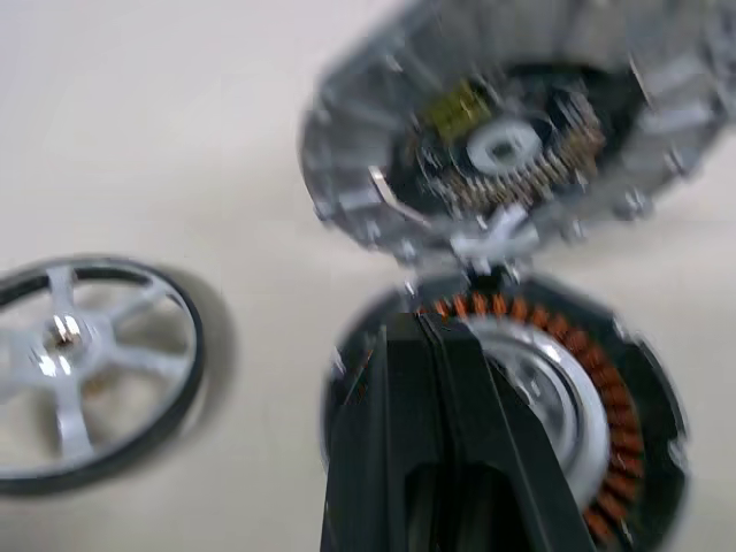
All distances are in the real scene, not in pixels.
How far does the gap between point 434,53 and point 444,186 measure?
0.043 m

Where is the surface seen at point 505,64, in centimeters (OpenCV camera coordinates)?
(2.6, -3.9, 8.2)

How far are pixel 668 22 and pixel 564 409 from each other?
0.299 ft

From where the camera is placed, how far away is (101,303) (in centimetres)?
18.1

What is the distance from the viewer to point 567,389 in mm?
126

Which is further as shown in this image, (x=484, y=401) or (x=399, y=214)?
(x=399, y=214)

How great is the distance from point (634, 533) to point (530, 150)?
0.093m

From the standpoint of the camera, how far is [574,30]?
76mm

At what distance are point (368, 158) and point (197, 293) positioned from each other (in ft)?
0.381

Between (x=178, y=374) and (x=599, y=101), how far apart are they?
138 mm

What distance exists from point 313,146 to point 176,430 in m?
0.114

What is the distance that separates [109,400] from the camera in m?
0.162

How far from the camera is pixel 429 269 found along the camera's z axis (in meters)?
0.146

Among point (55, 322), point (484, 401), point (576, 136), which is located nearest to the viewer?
point (484, 401)

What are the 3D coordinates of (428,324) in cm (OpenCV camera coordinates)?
(1.2, 0.9, 8.4)

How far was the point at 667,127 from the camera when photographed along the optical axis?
0.317ft

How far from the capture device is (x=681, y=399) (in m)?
0.145

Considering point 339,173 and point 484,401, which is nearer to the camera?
point 484,401

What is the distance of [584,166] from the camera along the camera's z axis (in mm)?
111

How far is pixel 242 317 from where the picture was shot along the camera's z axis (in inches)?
7.07

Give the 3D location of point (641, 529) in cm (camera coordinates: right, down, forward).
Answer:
(6.5, 5.9, 10.6)

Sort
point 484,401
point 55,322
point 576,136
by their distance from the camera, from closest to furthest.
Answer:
point 484,401 → point 576,136 → point 55,322

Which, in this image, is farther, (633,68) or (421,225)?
(421,225)
